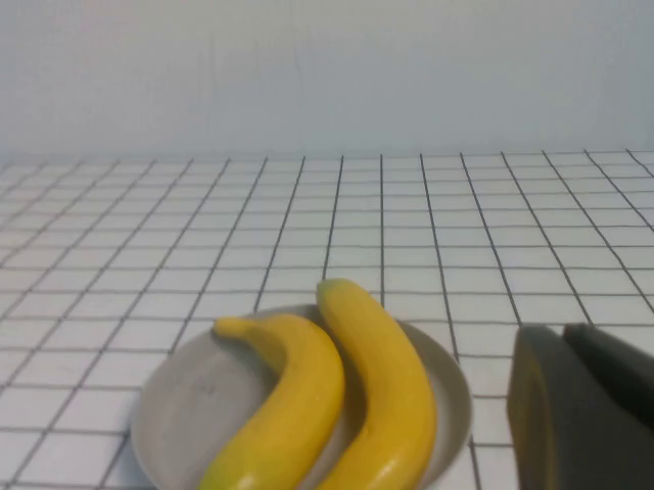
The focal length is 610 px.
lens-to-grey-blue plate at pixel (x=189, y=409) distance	36 centimetres
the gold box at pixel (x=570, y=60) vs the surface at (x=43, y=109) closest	Can't see any gold box
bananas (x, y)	(x=383, y=388)
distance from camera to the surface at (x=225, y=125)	73 centimetres
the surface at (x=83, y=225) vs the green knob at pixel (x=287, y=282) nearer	Not in view
